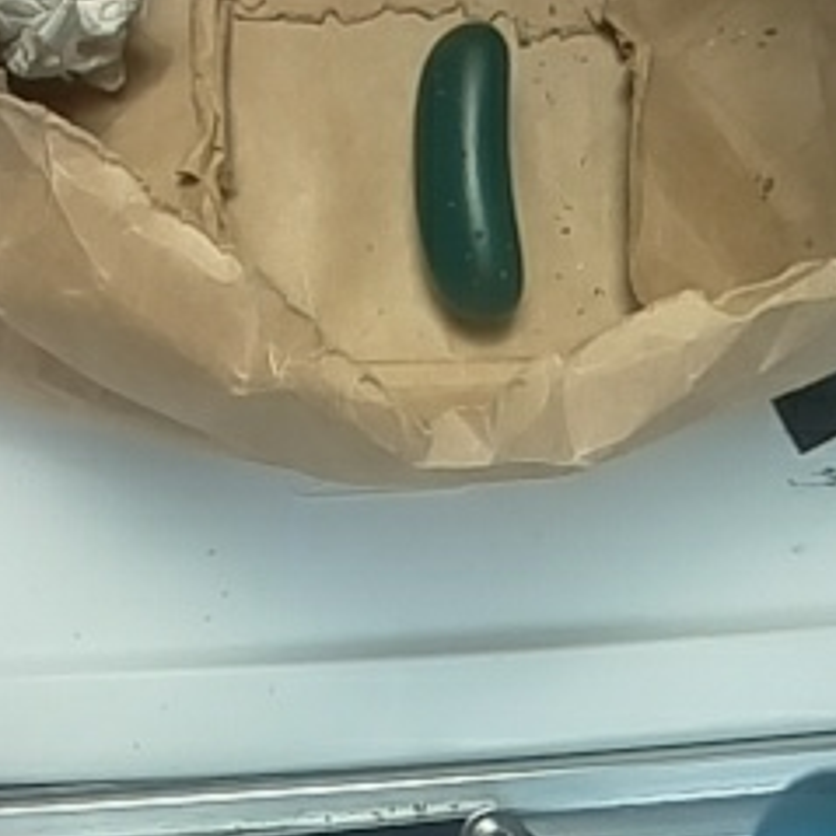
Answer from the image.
| gripper opening for the pickle | 2.4 centimetres |
| est. length of the pickle | 7.2 centimetres |
